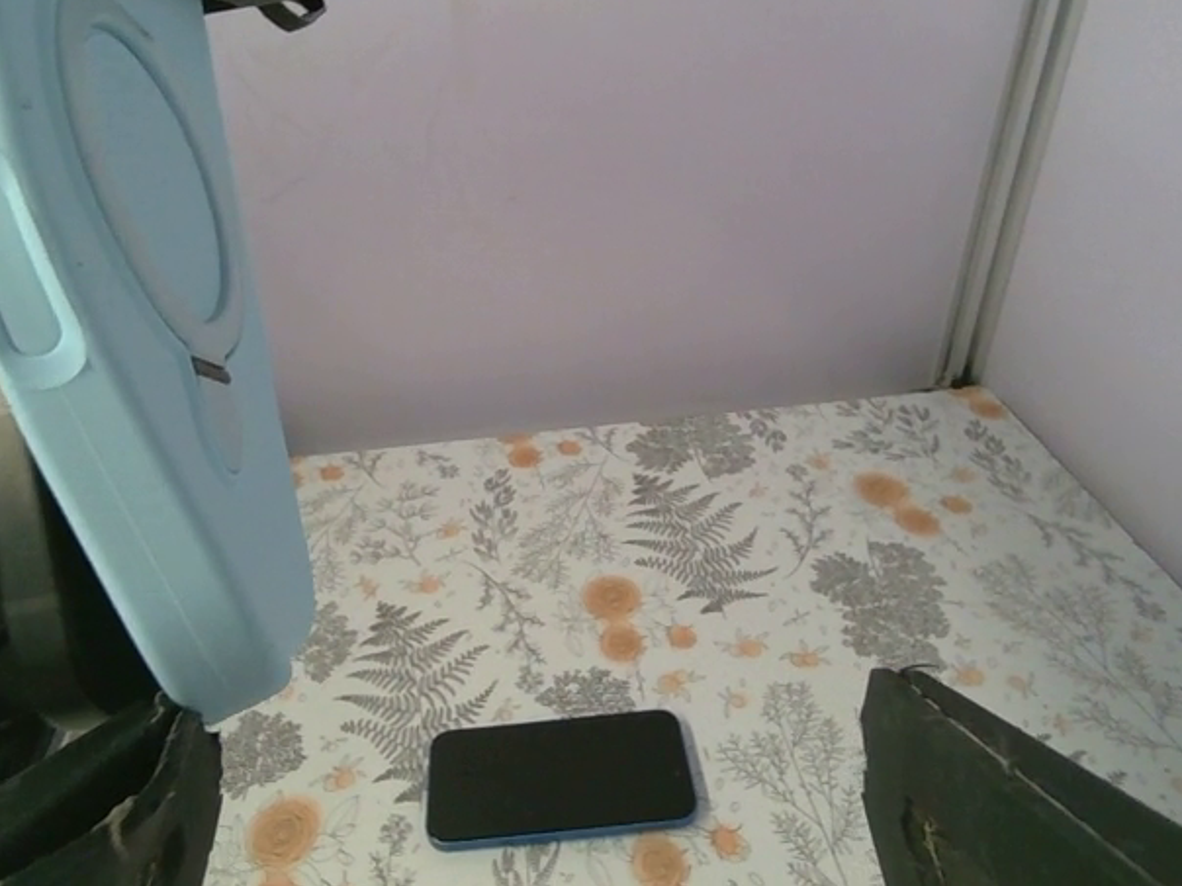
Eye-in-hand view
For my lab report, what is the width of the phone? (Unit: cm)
around 6.7 cm
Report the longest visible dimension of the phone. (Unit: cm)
around 14.8 cm
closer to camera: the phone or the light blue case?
the light blue case
